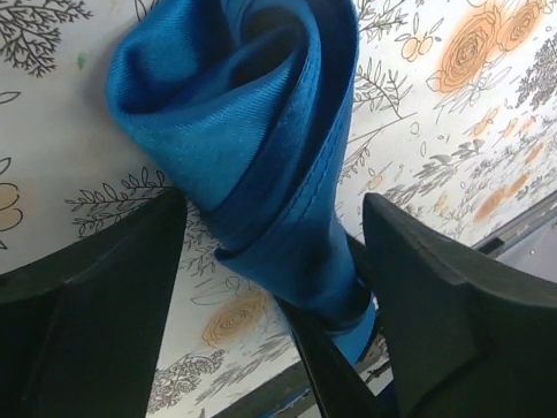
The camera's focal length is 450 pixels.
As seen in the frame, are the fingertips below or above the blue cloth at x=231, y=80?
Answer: below
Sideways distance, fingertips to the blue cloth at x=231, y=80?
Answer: left by 0.4in
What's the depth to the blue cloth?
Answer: 4.3in
